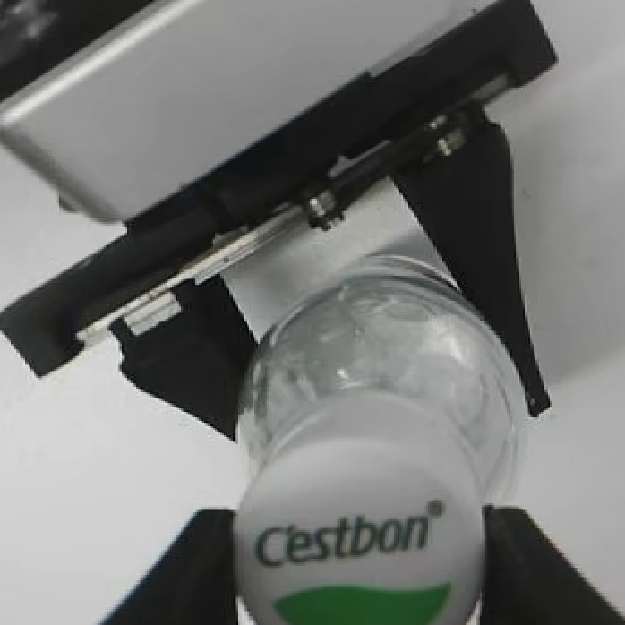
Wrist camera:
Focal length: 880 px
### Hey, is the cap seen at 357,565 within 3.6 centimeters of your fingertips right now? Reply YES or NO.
YES

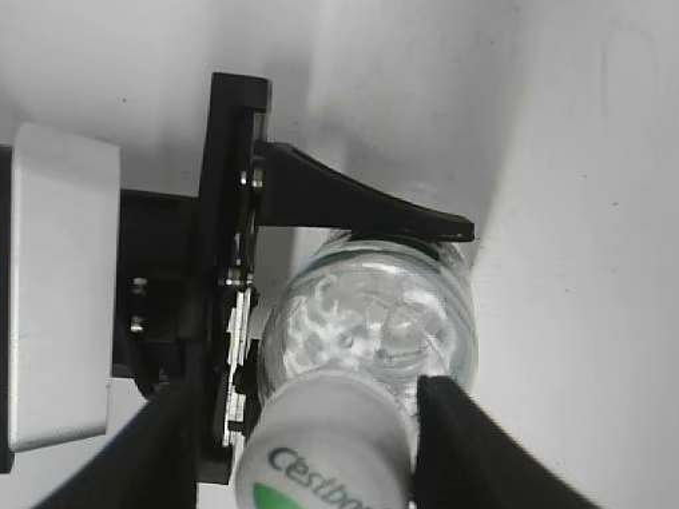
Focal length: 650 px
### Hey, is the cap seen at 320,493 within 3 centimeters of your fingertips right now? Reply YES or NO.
YES

